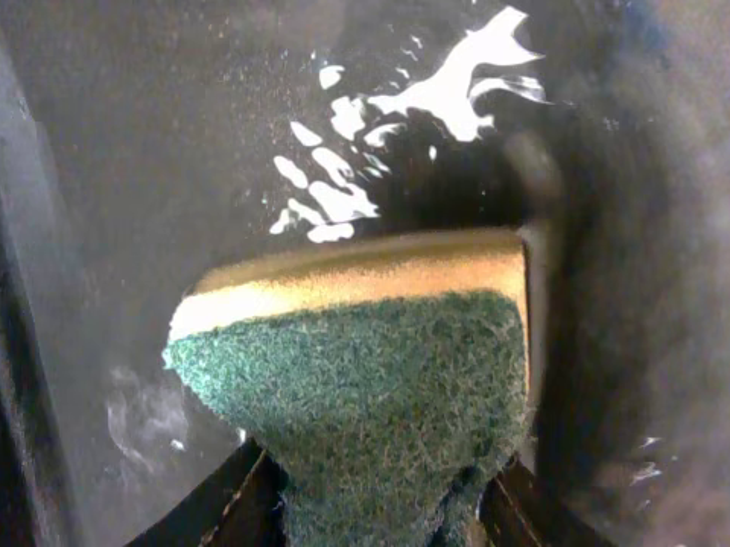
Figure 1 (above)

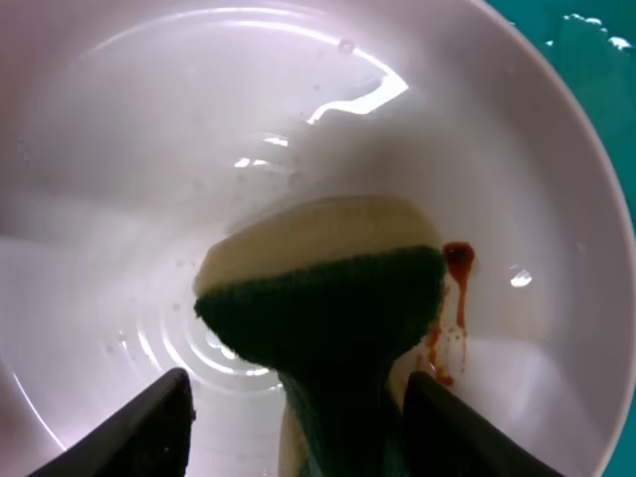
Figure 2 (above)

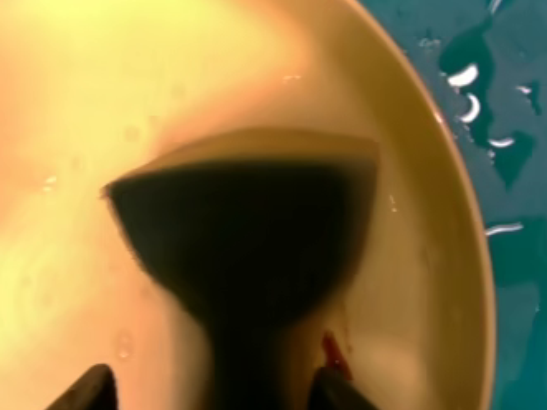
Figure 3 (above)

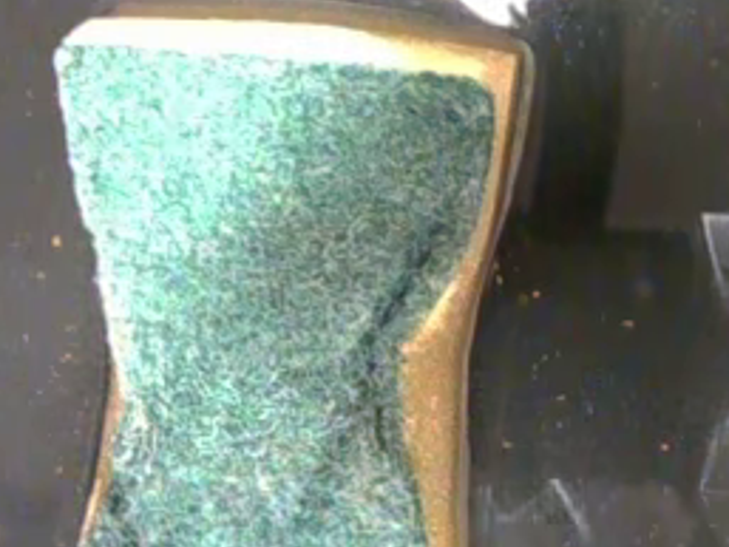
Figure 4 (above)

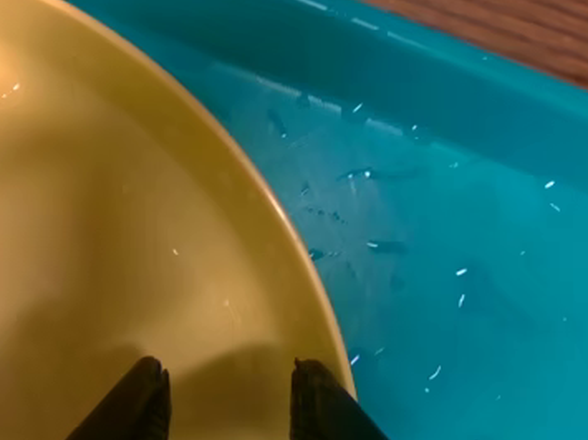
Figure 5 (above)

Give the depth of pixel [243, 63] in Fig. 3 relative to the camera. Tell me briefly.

The depth of pixel [243, 63] in Fig. 3 is 0.124 m.

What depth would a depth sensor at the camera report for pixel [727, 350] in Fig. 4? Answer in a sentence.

The range from the camera to pixel [727, 350] in Fig. 4 is 0.133 m.

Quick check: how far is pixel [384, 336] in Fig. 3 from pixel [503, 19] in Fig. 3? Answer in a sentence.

The 3D distance between pixel [384, 336] in Fig. 3 and pixel [503, 19] in Fig. 3 comes to 0.075 m.

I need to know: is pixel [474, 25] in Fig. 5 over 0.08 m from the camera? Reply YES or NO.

YES

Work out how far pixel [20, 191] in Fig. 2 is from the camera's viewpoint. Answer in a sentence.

Pixel [20, 191] in Fig. 2 has a depth from the camera of 0.117 m.

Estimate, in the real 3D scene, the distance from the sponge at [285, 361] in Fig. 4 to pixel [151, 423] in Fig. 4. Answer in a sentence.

The 3D distance between the sponge at [285, 361] in Fig. 4 and pixel [151, 423] in Fig. 4 comes to 0.021 m.

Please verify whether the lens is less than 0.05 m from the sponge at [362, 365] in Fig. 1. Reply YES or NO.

NO

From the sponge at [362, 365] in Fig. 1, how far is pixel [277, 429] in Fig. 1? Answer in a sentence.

The sponge at [362, 365] in Fig. 1 and pixel [277, 429] in Fig. 1 sit about 0.017 m from each other.

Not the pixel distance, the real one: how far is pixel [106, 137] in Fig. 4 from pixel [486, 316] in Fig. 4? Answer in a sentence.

In the real scene, pixel [106, 137] in Fig. 4 and pixel [486, 316] in Fig. 4 are separated by 0.059 m, point to point.

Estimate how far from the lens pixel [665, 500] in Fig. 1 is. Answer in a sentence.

Looking through the camera, pixel [665, 500] in Fig. 1 is about 0.093 m away.

